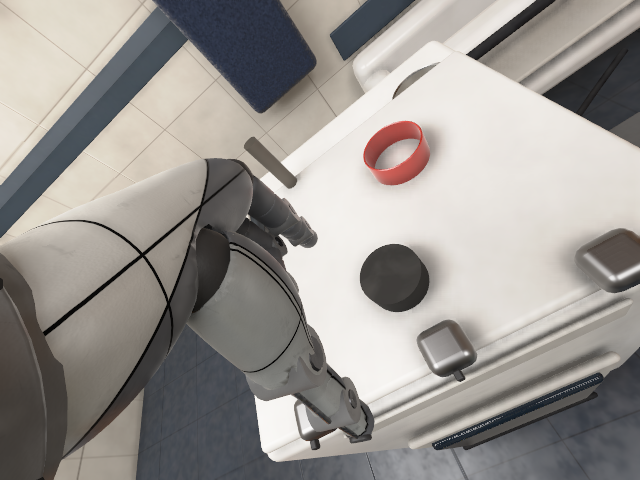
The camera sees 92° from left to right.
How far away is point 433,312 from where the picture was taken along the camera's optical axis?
0.380 metres

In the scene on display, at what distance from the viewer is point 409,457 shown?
1061 mm

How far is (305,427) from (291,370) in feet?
1.054

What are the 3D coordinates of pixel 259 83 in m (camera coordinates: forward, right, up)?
(1.143, -0.225, 0.582)

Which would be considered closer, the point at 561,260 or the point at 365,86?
the point at 561,260

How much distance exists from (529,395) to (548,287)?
0.316 meters

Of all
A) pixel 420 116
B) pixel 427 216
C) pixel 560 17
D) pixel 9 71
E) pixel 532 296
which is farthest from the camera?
pixel 560 17

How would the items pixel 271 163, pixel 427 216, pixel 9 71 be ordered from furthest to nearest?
pixel 9 71, pixel 271 163, pixel 427 216

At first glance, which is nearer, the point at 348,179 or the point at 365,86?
the point at 348,179

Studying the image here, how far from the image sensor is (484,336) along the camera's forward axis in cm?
33.9

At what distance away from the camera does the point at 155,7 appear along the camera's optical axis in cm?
100.3

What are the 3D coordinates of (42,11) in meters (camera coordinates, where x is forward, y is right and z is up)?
(0.938, -0.847, 0.697)

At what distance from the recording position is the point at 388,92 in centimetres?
65.6

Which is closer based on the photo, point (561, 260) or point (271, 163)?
point (561, 260)

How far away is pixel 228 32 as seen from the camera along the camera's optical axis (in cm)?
100.6

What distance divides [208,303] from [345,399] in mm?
76

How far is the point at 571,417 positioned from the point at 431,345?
917 millimetres

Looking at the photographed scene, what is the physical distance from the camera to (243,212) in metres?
0.115

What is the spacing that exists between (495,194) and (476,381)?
0.779 ft

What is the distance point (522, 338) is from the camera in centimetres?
34.2

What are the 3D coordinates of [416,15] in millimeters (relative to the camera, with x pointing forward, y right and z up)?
(1116, 350, 815)

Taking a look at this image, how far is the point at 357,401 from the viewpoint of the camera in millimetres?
135

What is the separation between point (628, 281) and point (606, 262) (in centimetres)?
2.1
